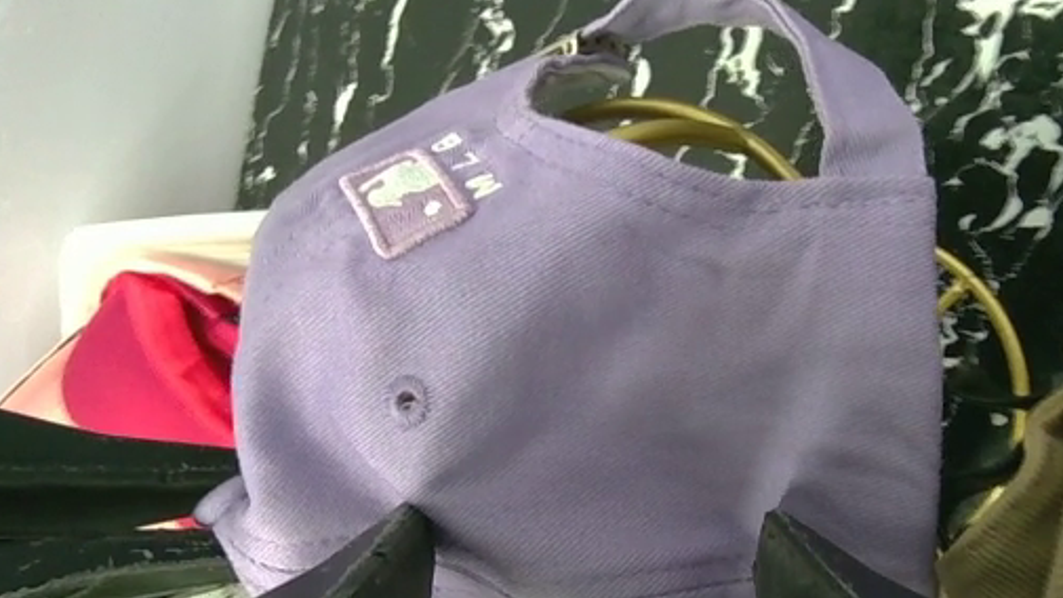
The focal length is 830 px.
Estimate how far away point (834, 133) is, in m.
0.130
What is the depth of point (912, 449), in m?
0.130
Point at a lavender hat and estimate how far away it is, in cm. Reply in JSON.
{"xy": [533, 329], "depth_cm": 12.9}
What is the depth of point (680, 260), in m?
0.129
